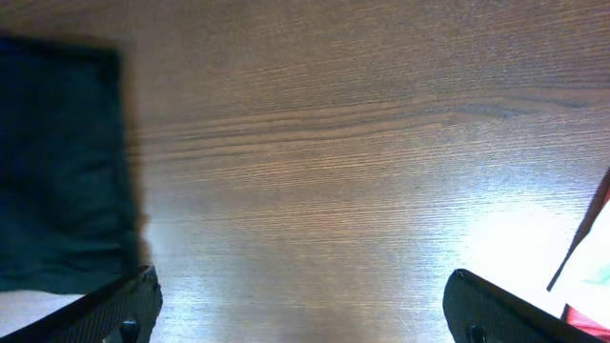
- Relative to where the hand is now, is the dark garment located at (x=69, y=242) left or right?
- Left.
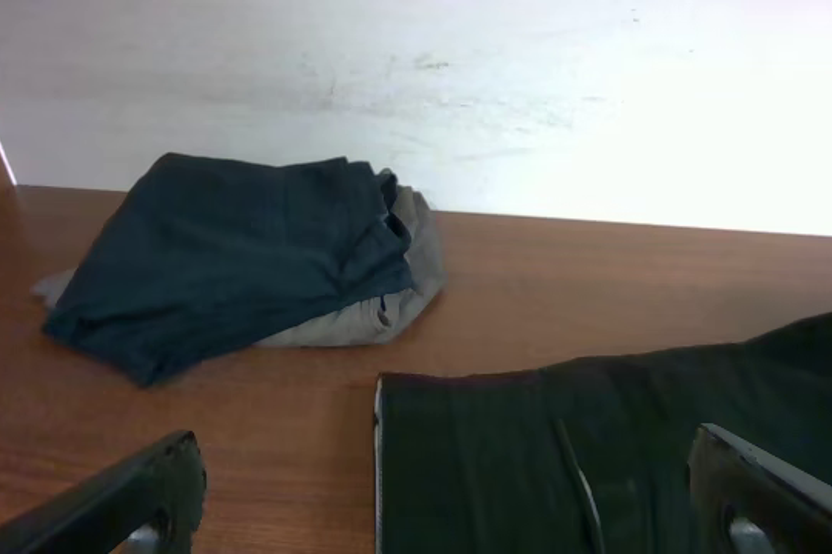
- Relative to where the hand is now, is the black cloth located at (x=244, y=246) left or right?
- Left.
